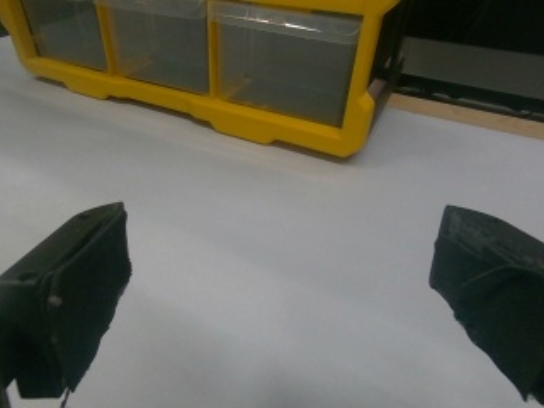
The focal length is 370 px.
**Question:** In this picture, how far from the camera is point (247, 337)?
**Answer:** 7 inches

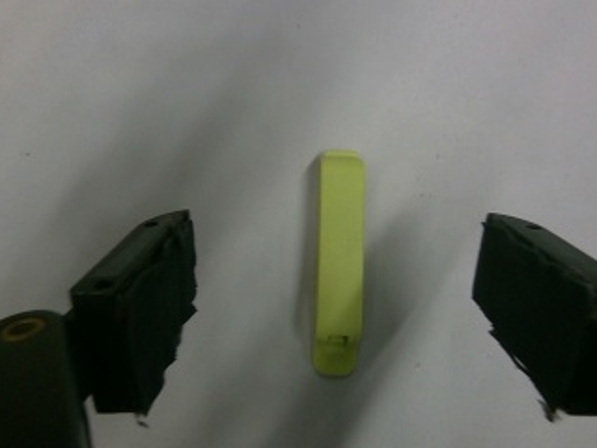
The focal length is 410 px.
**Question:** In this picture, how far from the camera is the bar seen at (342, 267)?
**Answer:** 5 inches

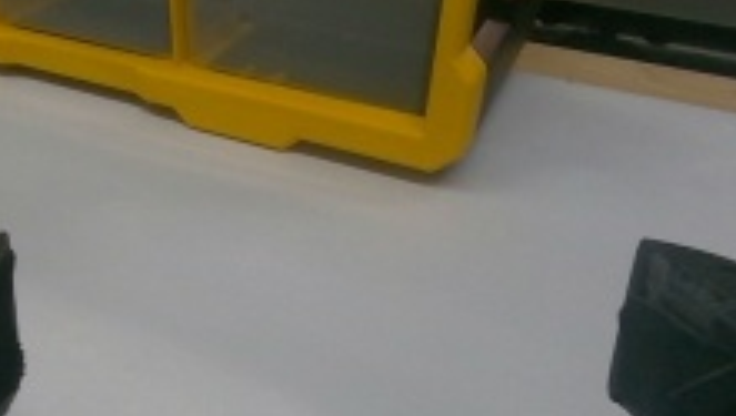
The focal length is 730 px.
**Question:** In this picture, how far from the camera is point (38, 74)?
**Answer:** 15 inches

